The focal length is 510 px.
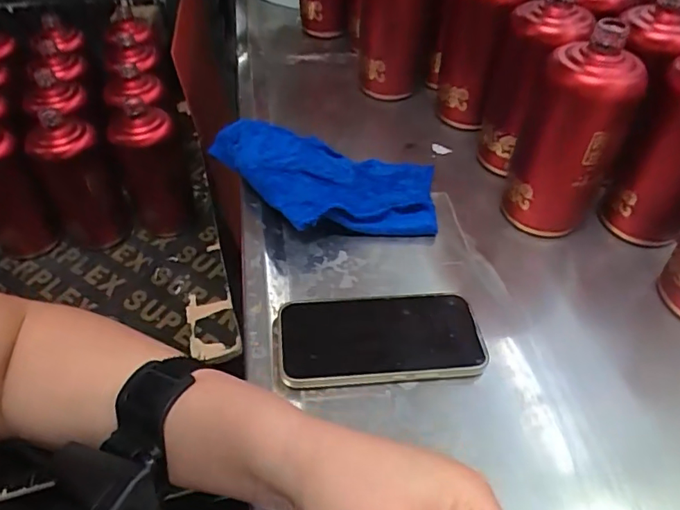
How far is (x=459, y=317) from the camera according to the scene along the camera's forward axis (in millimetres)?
420

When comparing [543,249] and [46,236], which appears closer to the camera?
[543,249]

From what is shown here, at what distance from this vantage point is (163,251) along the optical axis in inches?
26.62

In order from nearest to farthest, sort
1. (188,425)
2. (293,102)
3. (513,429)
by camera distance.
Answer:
(188,425) < (513,429) < (293,102)

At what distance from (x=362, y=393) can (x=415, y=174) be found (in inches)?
9.89

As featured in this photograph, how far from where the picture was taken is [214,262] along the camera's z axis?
0.667 metres

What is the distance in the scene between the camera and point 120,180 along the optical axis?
2.169ft

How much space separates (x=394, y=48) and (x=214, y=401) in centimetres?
54.7

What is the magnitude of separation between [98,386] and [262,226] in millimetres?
214

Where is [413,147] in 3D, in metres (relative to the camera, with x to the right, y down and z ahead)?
(0.082, -0.121, 0.577)

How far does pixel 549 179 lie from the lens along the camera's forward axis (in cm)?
46.3

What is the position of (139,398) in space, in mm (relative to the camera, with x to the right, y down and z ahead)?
(-109, 78, 281)

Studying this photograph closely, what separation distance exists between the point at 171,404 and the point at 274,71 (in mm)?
517

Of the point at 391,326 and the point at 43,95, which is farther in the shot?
the point at 43,95

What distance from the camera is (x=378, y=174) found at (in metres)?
0.531

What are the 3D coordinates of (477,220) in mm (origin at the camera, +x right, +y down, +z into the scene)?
(144, -36, 537)

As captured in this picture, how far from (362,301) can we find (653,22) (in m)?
0.370

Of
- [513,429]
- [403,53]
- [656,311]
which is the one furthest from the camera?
[403,53]

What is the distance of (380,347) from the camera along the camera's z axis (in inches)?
15.40

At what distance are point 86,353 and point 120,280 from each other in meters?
0.359

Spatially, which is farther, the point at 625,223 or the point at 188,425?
the point at 625,223

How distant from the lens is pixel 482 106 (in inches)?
23.58

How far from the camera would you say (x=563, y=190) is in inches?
17.93
